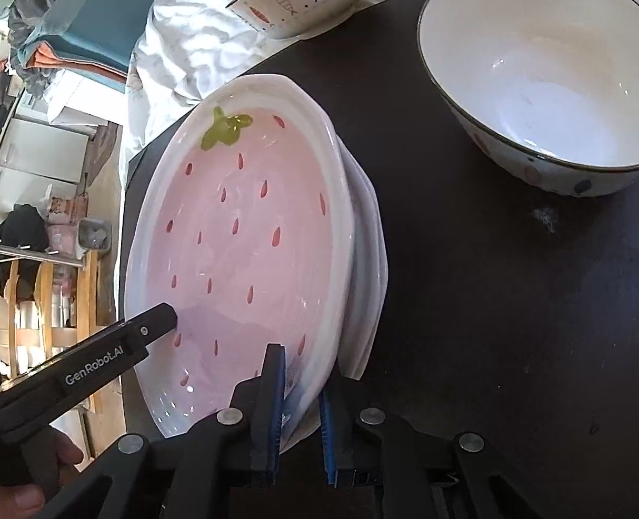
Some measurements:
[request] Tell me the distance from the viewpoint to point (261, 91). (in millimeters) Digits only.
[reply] 146
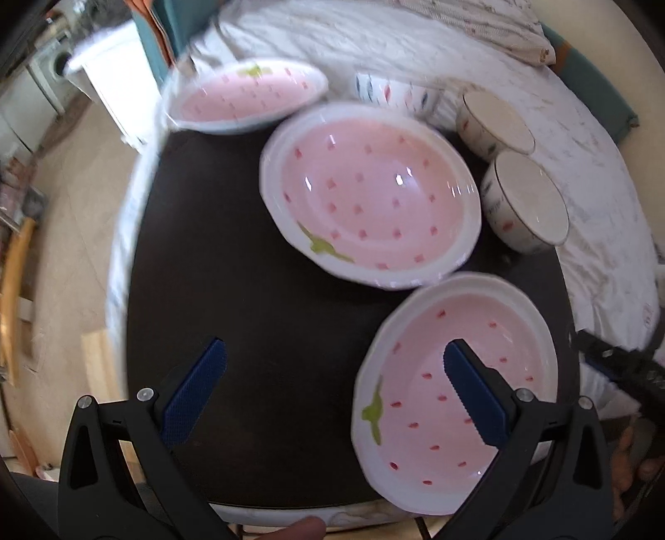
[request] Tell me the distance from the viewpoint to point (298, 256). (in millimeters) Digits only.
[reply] 204
